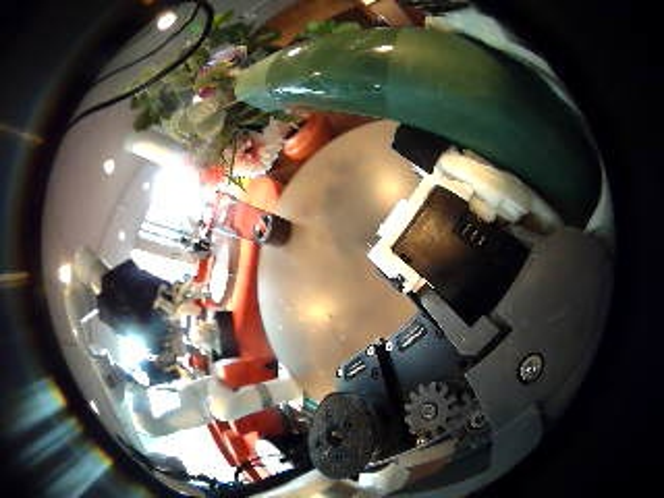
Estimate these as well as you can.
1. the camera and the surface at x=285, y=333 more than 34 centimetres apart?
yep
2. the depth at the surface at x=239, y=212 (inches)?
Around 17.6 inches.
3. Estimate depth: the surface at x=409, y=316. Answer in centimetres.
Roughly 26.8 centimetres from the viewpoint.
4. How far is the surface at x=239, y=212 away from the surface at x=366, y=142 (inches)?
18.6 inches or so.
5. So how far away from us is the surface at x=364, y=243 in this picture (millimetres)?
Estimated at 380 millimetres.
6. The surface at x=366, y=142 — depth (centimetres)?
Maybe 45.9 centimetres.
